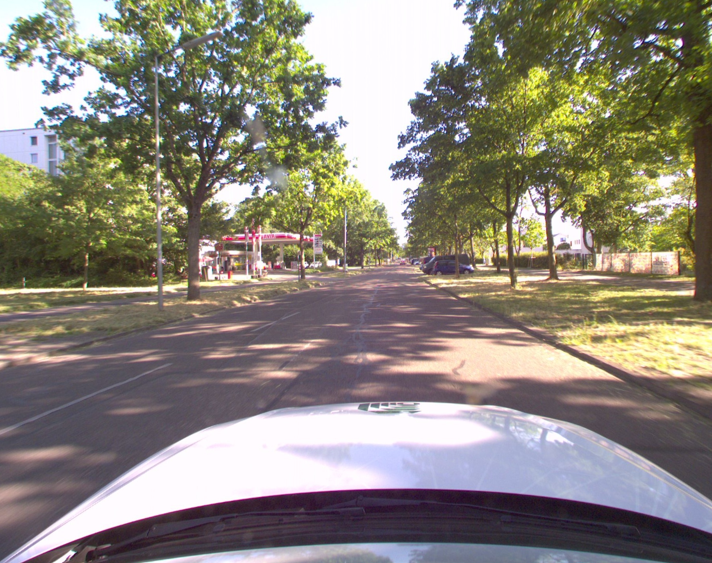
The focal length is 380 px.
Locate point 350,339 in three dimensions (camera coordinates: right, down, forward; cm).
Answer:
(-8, 109, 747)

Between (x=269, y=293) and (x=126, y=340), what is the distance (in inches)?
417

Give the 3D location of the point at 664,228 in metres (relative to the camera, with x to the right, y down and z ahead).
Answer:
(18.09, -3.01, 20.70)

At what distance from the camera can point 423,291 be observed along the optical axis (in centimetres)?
1869

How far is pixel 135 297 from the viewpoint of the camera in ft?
67.4

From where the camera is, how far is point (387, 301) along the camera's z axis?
14.2m

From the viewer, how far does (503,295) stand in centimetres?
1426

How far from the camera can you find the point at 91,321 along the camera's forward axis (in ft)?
38.0

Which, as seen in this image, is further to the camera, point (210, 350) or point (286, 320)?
point (286, 320)

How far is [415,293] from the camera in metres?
17.5

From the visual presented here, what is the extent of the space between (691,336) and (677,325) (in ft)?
3.92

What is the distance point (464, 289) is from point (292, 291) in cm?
1059

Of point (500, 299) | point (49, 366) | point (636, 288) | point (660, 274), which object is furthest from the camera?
point (660, 274)

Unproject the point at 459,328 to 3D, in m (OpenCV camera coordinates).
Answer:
(2.35, 1.02, 8.40)

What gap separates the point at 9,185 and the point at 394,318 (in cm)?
4500

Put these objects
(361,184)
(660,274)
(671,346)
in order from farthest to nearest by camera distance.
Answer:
(361,184) > (660,274) > (671,346)

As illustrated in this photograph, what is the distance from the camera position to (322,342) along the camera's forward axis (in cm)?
729

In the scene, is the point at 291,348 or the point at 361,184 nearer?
the point at 291,348

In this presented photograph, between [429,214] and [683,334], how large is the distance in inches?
886

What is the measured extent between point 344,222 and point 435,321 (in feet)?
126

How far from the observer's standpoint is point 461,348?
6553 millimetres

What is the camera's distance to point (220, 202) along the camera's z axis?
35520 millimetres

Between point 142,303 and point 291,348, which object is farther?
point 142,303
